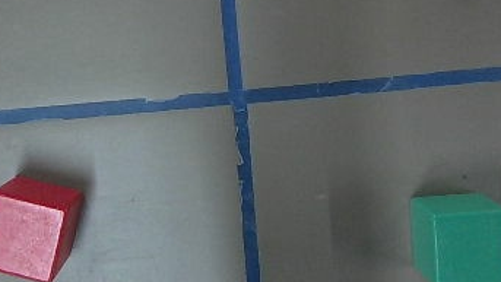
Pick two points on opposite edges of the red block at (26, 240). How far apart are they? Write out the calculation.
Real size: about 6.2 cm
Opposite edges: (18, 274), (41, 181)
Apparent size = sqrt((41 - 18)^2 + (274 - 181)^2) = 96 px
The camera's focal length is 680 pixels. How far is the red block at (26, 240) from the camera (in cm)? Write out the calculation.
Depth = focal length * real size / apparent size = 680 * 6.2 / 96 = 43.9 cm
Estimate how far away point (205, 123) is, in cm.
45.8
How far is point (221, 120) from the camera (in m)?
0.458
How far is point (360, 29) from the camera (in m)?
0.457
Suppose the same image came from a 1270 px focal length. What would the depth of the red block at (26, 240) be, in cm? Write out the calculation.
Depth = focal length * real size / apparent size = 1270 * 6.2 / 96 = 82.0 cm
